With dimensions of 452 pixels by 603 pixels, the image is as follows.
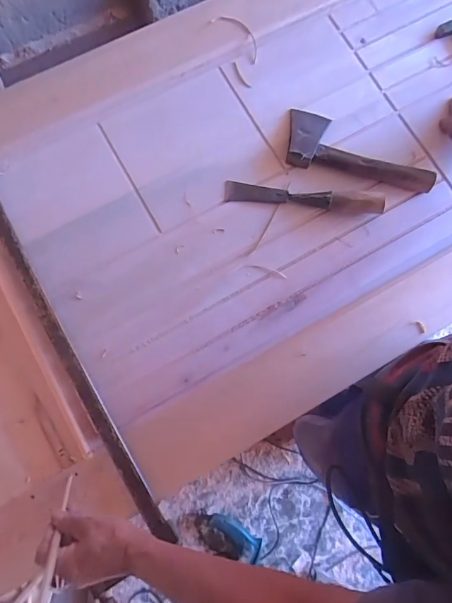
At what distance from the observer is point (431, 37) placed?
31.63 inches

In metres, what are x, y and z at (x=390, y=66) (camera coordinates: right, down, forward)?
(0.330, -0.469, 0.791)

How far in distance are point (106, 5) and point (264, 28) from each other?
357 mm

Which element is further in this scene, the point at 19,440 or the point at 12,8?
the point at 12,8

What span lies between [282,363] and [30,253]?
471mm

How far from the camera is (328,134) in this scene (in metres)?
0.750

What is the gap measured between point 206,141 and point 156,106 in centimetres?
11.6

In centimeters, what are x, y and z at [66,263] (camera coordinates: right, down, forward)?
(-27.4, -6.6, 67.7)

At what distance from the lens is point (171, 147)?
0.726m

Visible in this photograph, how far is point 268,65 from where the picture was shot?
30.50 inches

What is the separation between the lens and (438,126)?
0.764m

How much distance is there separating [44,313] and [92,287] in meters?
0.087

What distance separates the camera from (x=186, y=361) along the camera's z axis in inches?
26.33

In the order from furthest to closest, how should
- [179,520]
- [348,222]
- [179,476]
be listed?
[179,520] > [348,222] > [179,476]

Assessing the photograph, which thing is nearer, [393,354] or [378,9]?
[393,354]

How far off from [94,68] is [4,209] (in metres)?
0.312

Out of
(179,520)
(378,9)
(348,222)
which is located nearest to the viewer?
(348,222)

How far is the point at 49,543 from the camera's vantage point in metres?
0.483

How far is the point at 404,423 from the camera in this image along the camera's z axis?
44.4cm

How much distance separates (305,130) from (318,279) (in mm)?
283

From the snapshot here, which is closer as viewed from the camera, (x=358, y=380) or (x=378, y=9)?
(x=358, y=380)

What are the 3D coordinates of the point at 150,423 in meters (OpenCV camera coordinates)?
(-0.121, 0.197, 0.639)

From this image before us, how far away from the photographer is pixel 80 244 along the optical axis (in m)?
0.689
